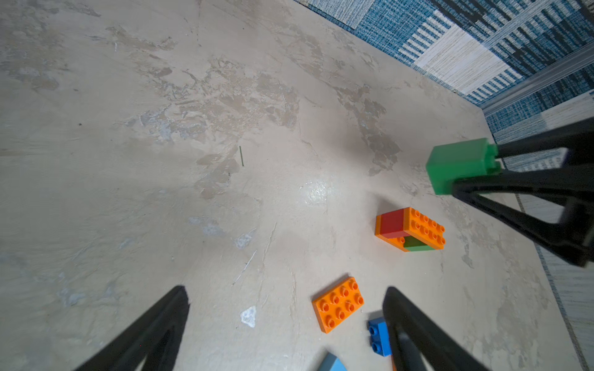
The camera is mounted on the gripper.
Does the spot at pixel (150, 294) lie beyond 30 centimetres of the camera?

no

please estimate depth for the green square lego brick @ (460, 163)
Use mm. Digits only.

174

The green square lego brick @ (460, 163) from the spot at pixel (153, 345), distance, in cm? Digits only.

22.7

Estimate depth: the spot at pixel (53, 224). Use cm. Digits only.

17.1

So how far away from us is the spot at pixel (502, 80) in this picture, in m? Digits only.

0.615

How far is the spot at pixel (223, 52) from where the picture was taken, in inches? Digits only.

12.1

